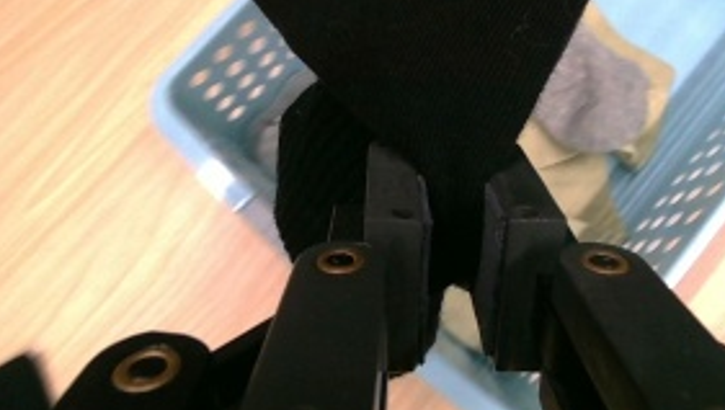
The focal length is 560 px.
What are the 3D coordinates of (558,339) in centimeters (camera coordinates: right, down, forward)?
(2.8, 1.9, 7.8)

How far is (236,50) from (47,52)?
0.504 ft

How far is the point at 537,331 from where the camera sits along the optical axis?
85 millimetres

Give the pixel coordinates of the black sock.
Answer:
[424,11]

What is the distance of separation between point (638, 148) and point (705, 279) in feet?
0.255

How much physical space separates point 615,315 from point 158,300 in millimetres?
286

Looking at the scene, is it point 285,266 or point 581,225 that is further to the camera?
point 285,266

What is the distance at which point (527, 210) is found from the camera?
8.4 centimetres

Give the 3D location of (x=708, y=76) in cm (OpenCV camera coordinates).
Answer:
(19.3, -7.2, 29.5)

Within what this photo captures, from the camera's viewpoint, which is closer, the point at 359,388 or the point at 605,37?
the point at 359,388

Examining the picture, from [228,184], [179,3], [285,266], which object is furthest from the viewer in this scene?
[179,3]

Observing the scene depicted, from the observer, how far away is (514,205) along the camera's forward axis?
85 mm

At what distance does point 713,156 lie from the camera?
250 mm

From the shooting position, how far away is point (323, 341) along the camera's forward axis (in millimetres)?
63

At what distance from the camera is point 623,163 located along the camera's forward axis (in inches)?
11.41

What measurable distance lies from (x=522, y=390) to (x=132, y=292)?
0.683ft

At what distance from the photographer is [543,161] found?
28.8cm

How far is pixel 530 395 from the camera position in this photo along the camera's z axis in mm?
237
